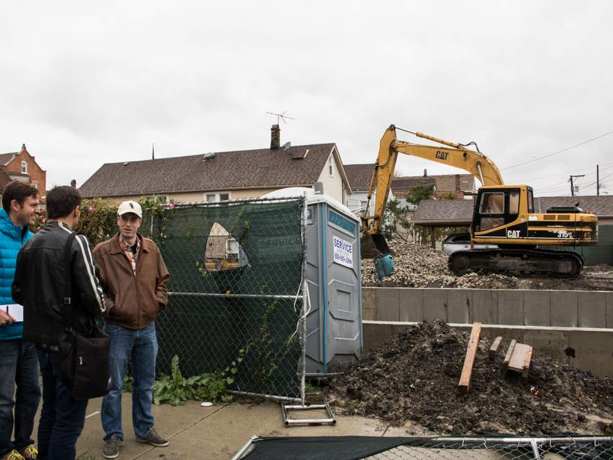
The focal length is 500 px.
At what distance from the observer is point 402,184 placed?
7624 centimetres

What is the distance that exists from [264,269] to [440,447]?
7.67 ft

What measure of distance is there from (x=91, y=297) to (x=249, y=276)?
2355 millimetres

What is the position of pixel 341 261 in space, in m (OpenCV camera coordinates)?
(0.39, 0.36, 5.65)

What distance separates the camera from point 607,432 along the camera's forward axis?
4.52 metres

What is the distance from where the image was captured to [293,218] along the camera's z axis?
4916 mm

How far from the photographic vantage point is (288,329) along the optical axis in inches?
192

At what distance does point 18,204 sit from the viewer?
11.2ft

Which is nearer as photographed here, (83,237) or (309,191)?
(83,237)

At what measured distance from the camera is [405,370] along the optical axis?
5.53m

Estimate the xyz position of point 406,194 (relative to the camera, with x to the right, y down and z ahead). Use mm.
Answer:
(9835, -3487, 48953)

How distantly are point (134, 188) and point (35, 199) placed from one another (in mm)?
31525

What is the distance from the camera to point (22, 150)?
54420 mm

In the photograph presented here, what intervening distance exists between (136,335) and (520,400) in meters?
3.67

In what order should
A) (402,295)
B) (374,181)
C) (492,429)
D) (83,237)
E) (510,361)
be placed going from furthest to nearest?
1. (374,181)
2. (402,295)
3. (510,361)
4. (492,429)
5. (83,237)

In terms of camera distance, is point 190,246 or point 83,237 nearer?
point 83,237

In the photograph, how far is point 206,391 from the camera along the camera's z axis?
5.09 metres

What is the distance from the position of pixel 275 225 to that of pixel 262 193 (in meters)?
25.1

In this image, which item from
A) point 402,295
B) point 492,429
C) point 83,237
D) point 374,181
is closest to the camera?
point 83,237

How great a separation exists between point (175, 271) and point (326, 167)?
85.5ft

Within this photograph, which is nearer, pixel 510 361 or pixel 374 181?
pixel 510 361

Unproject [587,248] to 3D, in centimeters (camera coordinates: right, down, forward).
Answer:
(1465, 95, 2631)

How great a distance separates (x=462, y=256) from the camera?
16857 millimetres
